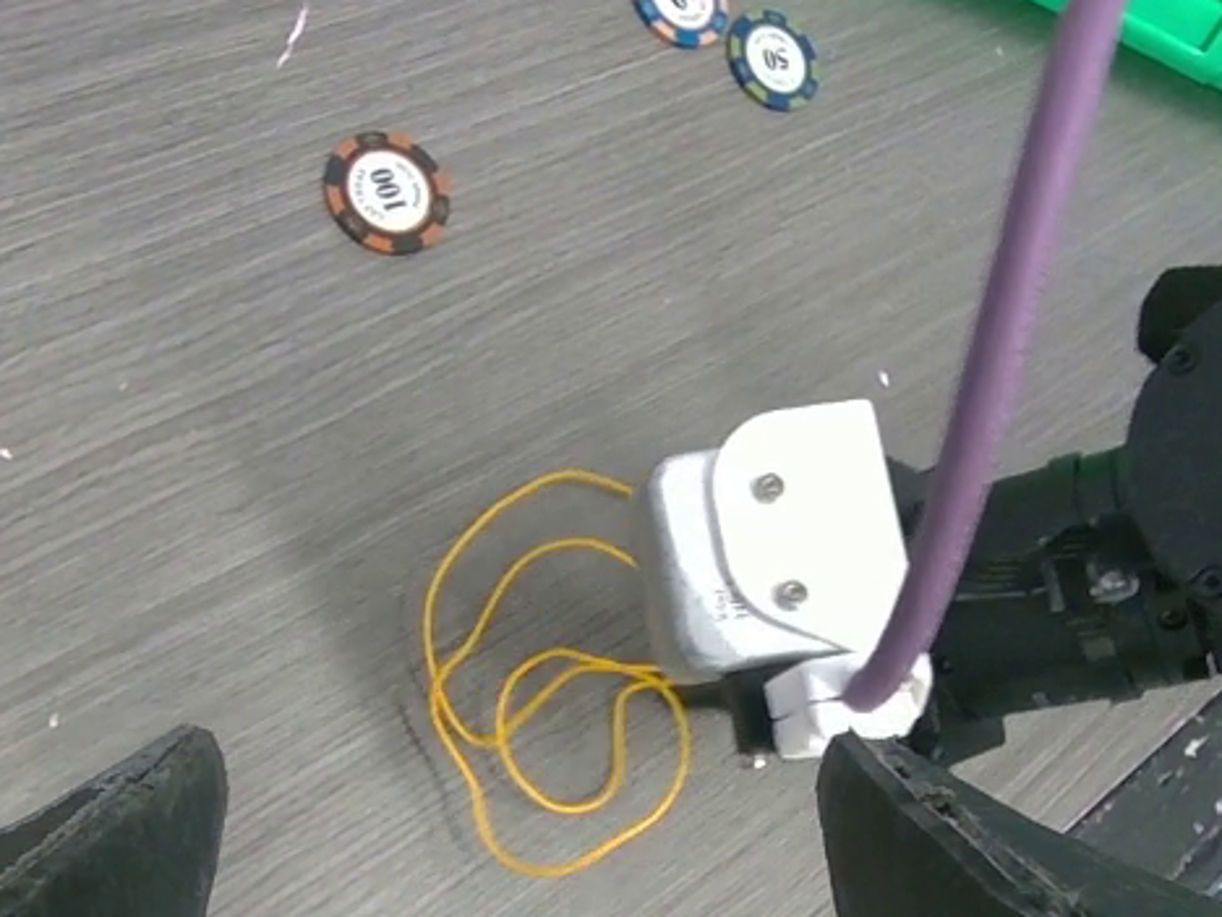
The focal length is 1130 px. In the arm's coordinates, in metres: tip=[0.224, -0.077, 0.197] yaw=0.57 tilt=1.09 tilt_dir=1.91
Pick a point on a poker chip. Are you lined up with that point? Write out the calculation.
Poker chip: pixel (385, 189)
Where the gripper would land if lowered straight down: (279, 779)
Offset right in the picture ≈ 0.024 m
Offset up in the picture ≈ 0.183 m
Picture right, in the arm's axes = (cos(yaw), sin(yaw)) = (cos(0.57), sin(0.57)) = (0.842, 0.540)
Picture up, in the arm's axes = (-sin(yaw), cos(yaw)) = (-0.540, 0.842)
Move = offset right · picture right + offset up · picture up = 0.024 · (0.842, 0.540) + 0.183 · (-0.540, 0.842) = (-0.079, 0.167) m
New position = tip + move = (0.224, -0.077) + (-0.079, 0.167) = (0.145, 0.090) m
Length of the move = √((-0.079)² + 0.167²) = 0.185 m
Lined up (within 0.02 m)? 0.185 ≥ 0.02, so no
